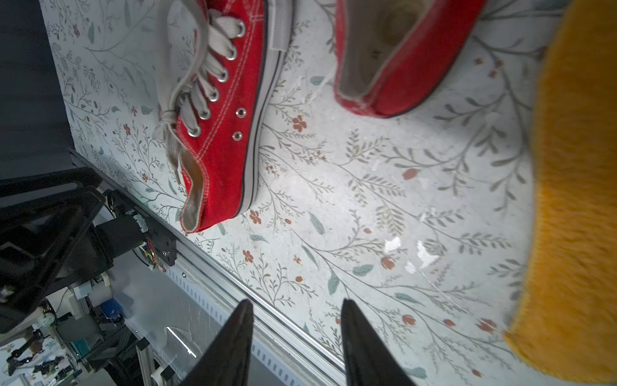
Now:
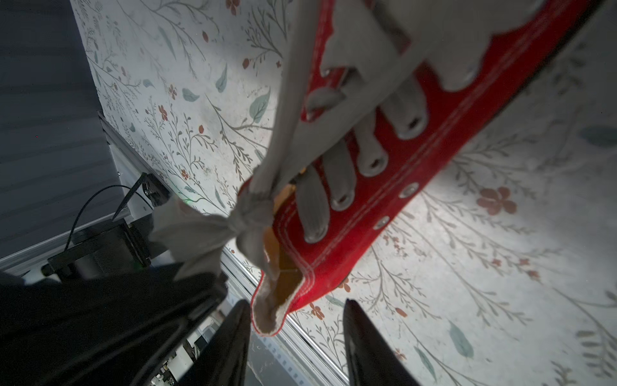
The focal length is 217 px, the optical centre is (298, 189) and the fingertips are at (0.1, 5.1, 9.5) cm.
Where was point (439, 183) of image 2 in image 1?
[277, 122]
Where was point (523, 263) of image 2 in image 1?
[318, 153]
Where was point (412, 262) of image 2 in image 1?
[282, 179]
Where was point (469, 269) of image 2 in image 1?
[304, 169]
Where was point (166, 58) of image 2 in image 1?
[129, 88]
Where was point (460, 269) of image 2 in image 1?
[301, 171]
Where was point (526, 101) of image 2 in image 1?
[291, 71]
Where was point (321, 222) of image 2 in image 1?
[194, 124]
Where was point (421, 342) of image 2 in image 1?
[303, 238]
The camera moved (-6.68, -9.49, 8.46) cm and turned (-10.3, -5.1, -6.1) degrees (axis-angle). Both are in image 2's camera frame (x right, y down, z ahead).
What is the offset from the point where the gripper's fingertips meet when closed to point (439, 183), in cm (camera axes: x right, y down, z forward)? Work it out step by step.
In image 1: (277, 122)
Lens distortion: small
Corrected for the turn = (277, 122) rotated by (10.3, 5.1, 6.1) degrees = (305, 76)
Disparity in x = 305 − 439 = -134 px
Pixels from centre = 305 − 298 = 7 px
Depth = (focal length × move right − pixels from centre × move ahead) / disparity = (217 × (-6.68) − 7 × 8.46) / (-134) = (-1449.56 − 59.22) / (-134) = -1508.78 / (-134) = 11.3 cm
Right of the camera = (x − centre x) × depth / focal length = (439 − 298) × 11.3 / 217 = 7.3 cm
Down from the camera = (y − centre y) × depth / focal length = (183 − 189) × 11.3 / 217 = -0.3 cm
Offset = (right, down, depth) − fingertips = (7.3, -0.3, 11.3) − (0.1, 5.1, 9.5) = (7.2, -5.4, 1.8) cm
If I closed now, would that point be between the fingertips? no
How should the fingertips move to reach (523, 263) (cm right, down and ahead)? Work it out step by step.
In image 1: (318, 153)
Lens distortion: small
Corrected for the turn = (318, 153) rotated by (10.3, 5.1, 6.1) degrees = (345, 114)
Disparity in x = 345 − 523 = -178 px
Pixels from centre = 345 − 298 = 47 px
Depth = (focal length × move right − pixels from centre × move ahead) / disparity = (217 × (-6.68) − 47 × 8.46) / (-178) = (-1449.56 − 397.62) / (-178) = -1847.18 / (-178) = 10.4 cm
Right of the camera ≈ 10.8 cm
Down from the camera ≈ 3.3 cm
Offset = (right, down, depth) − fingertips = (10.8, 3.3, 10.4) − (0.1, 5.1, 9.5) = (10.7, -1.8, 0.9) cm
If I closed now, would that point be between the fingertips? no
